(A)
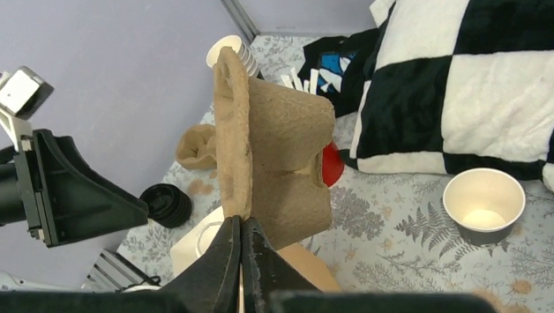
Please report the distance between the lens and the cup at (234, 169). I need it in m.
0.138 m
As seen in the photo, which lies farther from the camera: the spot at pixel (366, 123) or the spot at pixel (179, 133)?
the spot at pixel (179, 133)
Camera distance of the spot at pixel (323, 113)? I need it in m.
0.159 m
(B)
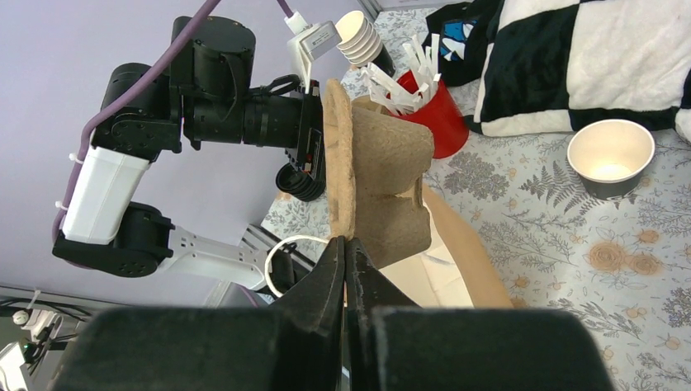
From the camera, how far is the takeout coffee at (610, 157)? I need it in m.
0.514 m
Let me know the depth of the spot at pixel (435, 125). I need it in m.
0.637 m
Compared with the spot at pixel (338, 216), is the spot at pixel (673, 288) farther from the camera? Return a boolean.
true
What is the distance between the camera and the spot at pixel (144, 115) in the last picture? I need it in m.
0.330 m
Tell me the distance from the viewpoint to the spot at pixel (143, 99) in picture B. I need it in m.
0.328 m
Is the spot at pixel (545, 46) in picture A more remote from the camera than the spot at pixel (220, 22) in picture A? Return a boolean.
false
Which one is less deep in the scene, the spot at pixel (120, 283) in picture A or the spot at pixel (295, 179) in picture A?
the spot at pixel (295, 179) in picture A
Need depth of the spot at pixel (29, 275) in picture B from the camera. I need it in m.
0.689 m
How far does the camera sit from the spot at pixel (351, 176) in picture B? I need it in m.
0.137 m
